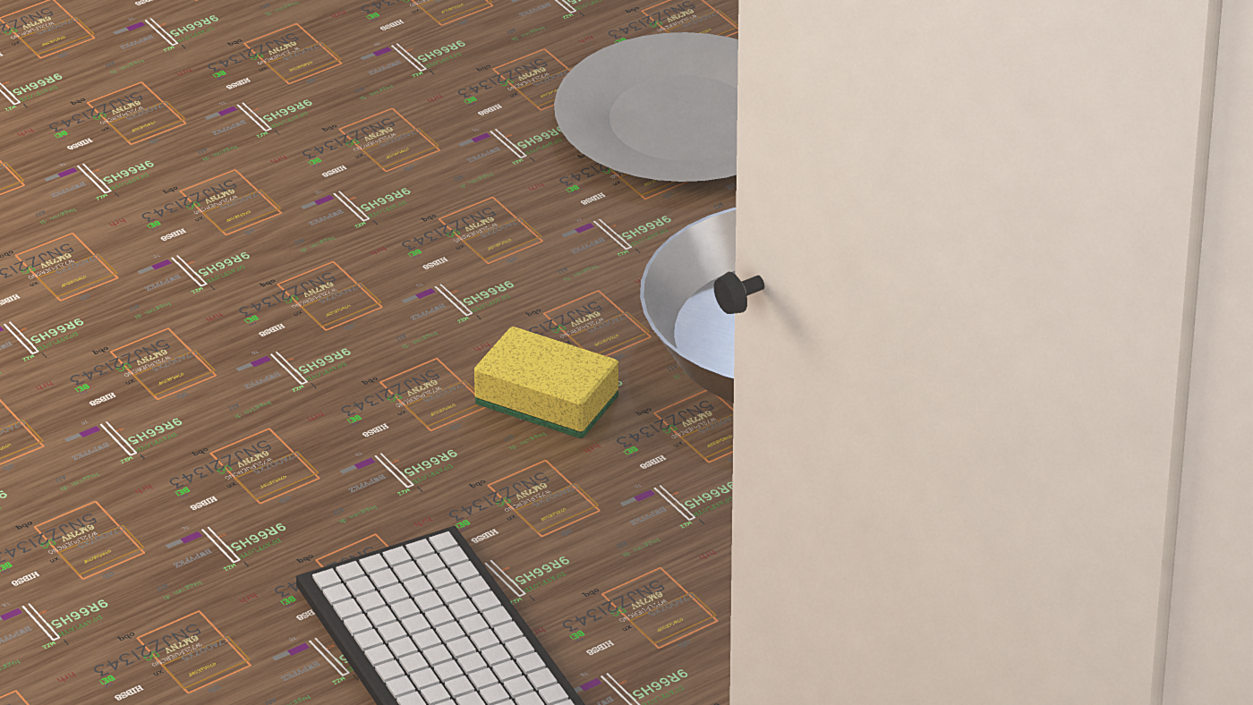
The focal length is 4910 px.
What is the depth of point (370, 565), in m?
3.644
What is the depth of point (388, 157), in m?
4.081
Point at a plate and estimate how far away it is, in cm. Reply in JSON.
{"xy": [656, 106], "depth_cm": 413.0}
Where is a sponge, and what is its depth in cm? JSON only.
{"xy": [546, 382], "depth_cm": 378.5}
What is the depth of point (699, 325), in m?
3.894
